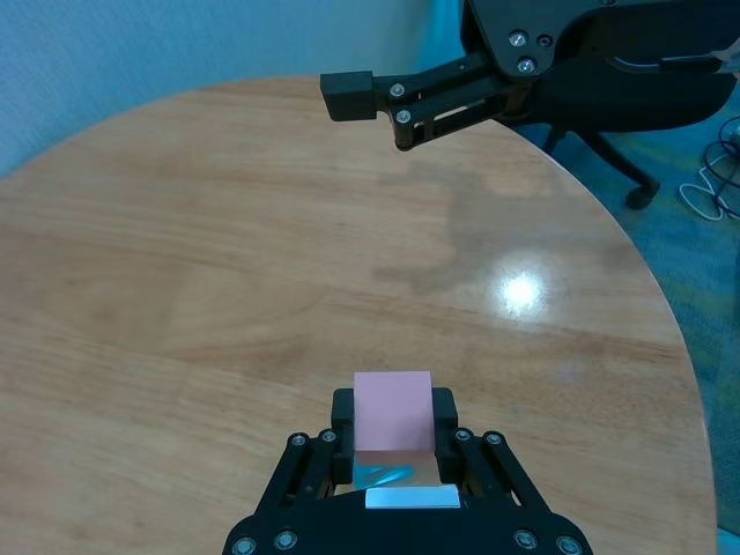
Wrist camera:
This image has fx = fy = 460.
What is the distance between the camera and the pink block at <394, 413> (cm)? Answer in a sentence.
The distance from the camera to the pink block at <394, 413> is 16.8 cm.

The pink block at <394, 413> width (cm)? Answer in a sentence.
For the pink block at <394, 413>, the width is 2.9 cm.

